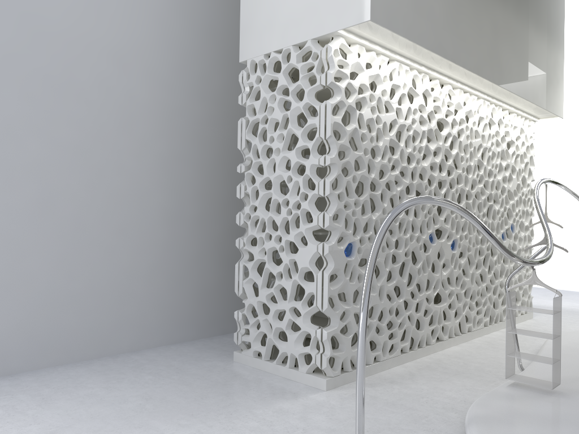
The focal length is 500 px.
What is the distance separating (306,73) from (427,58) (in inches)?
55.3

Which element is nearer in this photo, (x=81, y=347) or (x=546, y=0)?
(x=81, y=347)

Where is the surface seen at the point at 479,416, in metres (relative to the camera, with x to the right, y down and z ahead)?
(1.30, 1.37, 3.43)

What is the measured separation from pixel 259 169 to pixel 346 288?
4.93 ft

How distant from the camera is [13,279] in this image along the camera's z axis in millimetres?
4636

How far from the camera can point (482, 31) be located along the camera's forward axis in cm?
558

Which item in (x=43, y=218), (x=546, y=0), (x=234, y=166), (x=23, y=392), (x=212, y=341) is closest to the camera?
(x=23, y=392)

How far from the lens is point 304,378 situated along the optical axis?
14.8ft

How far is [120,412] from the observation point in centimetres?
377

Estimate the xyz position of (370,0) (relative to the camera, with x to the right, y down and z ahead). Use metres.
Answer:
(0.66, -1.76, 4.08)

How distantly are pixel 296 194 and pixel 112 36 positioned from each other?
2653 mm

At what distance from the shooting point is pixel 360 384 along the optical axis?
10.8 ft

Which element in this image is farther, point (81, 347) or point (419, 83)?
point (419, 83)

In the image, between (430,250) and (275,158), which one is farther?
(430,250)

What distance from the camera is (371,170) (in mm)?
4845

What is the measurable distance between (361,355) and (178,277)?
317cm

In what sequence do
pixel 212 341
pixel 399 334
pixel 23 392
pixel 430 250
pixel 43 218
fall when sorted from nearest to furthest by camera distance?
pixel 23 392
pixel 43 218
pixel 399 334
pixel 430 250
pixel 212 341

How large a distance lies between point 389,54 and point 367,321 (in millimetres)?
2825

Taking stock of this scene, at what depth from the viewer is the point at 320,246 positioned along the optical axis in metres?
4.40

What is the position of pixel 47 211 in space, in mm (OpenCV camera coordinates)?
(-2337, -52, 4849)

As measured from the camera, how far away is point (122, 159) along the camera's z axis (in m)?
5.39

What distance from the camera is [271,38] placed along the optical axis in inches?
193

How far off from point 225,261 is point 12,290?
98.2 inches
